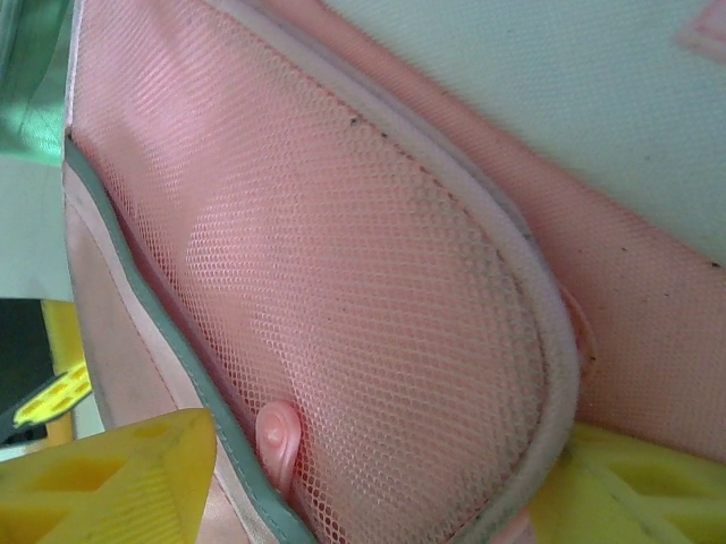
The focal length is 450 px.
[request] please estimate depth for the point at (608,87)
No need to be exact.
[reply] Approx. 73 millimeters
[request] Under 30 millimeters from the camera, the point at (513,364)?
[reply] No
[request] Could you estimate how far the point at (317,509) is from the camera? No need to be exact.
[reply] Approx. 98 millimeters
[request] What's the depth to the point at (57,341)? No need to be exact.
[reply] Approx. 195 millimeters
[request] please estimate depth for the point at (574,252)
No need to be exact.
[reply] Approx. 80 millimeters
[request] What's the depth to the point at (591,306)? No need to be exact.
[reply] Approx. 80 millimeters
